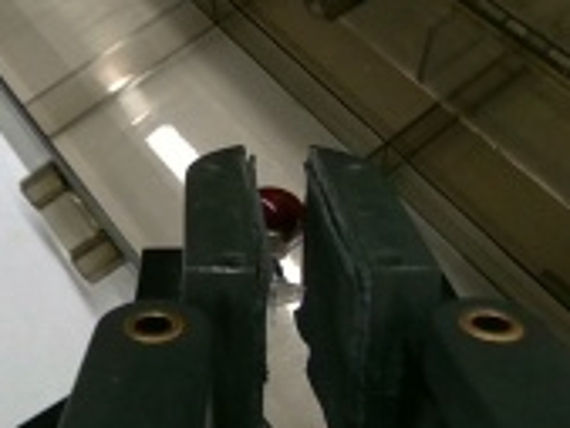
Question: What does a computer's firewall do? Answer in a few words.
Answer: Blocks unwanted network traffic

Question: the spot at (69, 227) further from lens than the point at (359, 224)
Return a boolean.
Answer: True

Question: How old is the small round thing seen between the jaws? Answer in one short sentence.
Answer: The photo doesn't show how old it is.

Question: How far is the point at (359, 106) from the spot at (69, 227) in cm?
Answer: 8.0 cm.

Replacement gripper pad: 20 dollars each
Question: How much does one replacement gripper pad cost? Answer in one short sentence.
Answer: One replacement gripper pad costs 20 dollars.

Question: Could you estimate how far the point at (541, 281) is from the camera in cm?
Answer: 17.4 cm.

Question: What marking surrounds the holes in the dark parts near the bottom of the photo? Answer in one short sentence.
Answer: Each hole has a brass-coloured ring around it.

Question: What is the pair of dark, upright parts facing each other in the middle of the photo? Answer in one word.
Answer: Gripper

